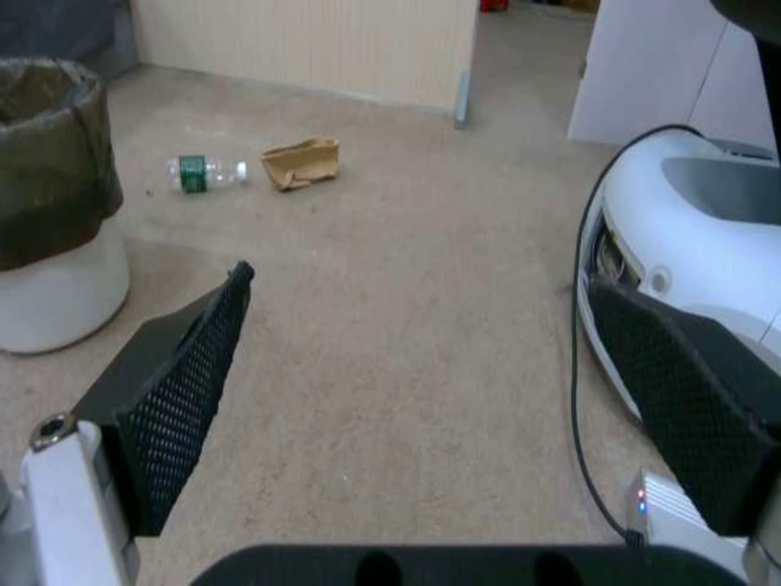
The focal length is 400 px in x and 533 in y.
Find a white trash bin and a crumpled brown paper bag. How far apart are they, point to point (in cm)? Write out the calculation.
White trash bin: at (53, 211), depth ≈ 50.9 cm
Crumpled brown paper bag: at (302, 163), depth ≈ 97.7 cm
Offset in the image plane ≈ 26.9 cm
Depth offset = 97.7 - 50.9 = 46.8 cm
Straight-line distance = √(offset in the image plane² + depth offset²) = √(26.9² + 46.8²) = 54.0 cm
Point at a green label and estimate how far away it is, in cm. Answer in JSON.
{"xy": [202, 173], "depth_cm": 91.1}
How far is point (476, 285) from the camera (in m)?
0.786
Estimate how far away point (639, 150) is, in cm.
66.4
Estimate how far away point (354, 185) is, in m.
1.015
